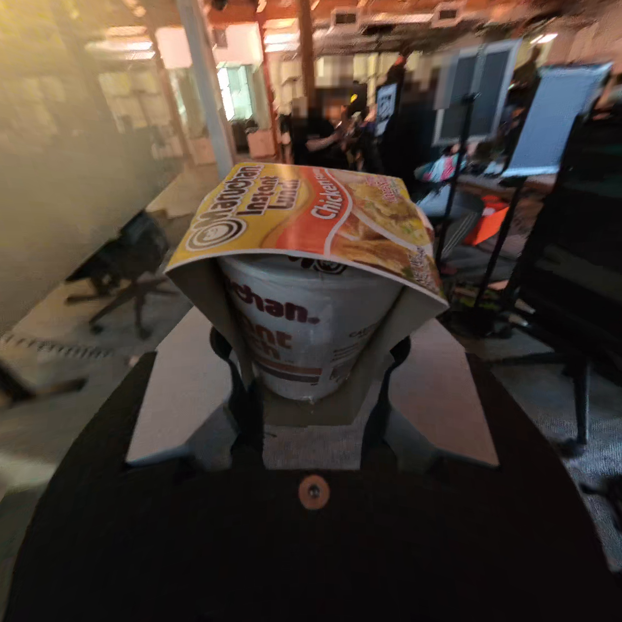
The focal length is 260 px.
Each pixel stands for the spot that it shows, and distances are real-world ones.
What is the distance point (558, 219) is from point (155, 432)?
3.995 ft

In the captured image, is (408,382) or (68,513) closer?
(68,513)

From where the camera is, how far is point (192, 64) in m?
2.428

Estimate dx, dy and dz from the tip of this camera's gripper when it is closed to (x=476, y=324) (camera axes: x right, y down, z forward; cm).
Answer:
(95.4, 9.4, 135.1)

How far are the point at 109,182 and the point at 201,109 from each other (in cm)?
186.6

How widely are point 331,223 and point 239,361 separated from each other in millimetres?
68

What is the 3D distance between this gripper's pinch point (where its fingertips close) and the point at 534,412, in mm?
1385

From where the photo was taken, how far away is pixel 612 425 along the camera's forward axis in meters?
1.018

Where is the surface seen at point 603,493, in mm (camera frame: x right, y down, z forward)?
(947, 591, 845)

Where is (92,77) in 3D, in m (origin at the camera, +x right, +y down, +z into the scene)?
(-1.054, -1.128, 1.259)

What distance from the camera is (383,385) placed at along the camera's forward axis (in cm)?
7.8

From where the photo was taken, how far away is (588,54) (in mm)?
4116

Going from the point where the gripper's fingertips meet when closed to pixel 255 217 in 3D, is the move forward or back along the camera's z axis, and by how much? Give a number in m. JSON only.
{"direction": "back", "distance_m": 0.072}

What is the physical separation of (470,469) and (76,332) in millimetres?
2400

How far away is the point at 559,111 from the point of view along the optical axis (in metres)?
0.910

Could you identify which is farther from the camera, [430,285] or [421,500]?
[430,285]

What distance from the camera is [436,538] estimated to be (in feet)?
0.145

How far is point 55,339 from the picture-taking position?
1745 millimetres

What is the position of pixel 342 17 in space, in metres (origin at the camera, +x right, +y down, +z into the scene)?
(0.566, -5.306, 4.725)

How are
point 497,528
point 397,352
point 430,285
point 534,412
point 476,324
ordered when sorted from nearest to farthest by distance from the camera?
1. point 497,528
2. point 430,285
3. point 397,352
4. point 534,412
5. point 476,324

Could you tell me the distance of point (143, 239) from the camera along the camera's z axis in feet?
5.469

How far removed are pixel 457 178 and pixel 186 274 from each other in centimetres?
146.3

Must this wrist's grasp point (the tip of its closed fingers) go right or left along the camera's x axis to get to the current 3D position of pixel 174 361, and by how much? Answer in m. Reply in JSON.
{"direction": "left", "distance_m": 0.044}

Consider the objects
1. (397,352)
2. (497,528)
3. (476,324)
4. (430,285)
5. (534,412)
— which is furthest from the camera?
(476,324)

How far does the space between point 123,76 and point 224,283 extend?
7.110 ft

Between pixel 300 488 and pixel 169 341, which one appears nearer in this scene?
pixel 300 488

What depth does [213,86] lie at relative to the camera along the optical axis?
2602 mm
